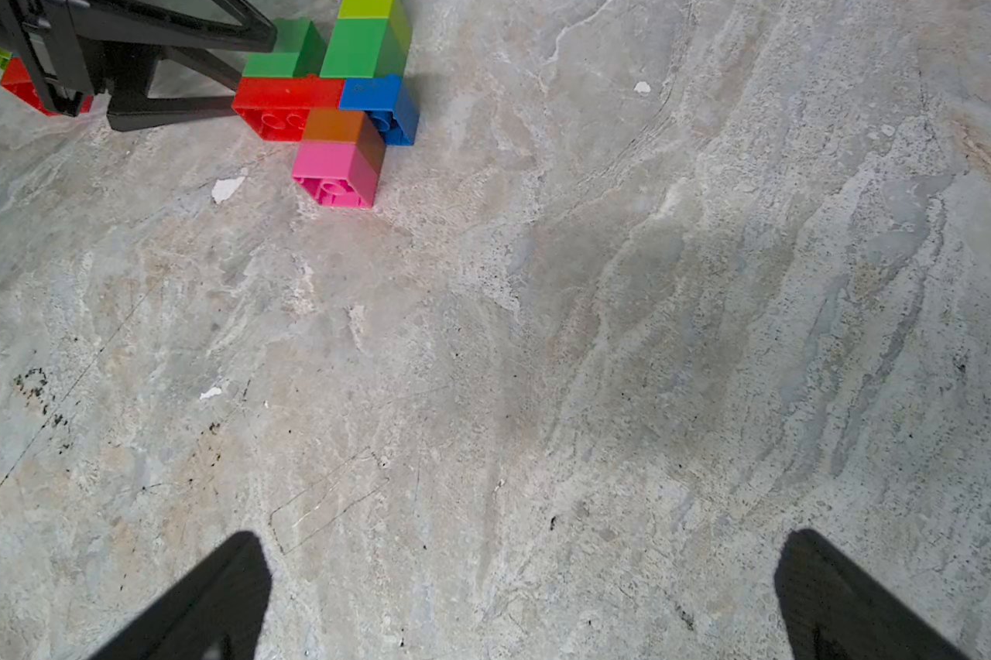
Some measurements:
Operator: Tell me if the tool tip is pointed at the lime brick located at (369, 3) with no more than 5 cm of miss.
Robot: No
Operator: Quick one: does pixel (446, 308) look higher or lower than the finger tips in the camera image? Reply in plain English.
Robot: Pixel (446, 308) is higher in the camera image.
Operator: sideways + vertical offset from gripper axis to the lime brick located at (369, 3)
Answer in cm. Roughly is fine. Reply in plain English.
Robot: Aligning the claw with the lime brick located at (369, 3) in gripper coordinates takes 9 cm left and 8 cm up.
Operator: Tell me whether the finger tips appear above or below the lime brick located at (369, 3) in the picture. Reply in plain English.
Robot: The finger tips appear below the lime brick located at (369, 3) in the picture.
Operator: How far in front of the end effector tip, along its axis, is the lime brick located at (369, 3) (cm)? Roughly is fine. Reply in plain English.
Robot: Counting only the direction the gripper points, the lime brick located at (369, 3) is ahead of the jaw tips by 27 cm.
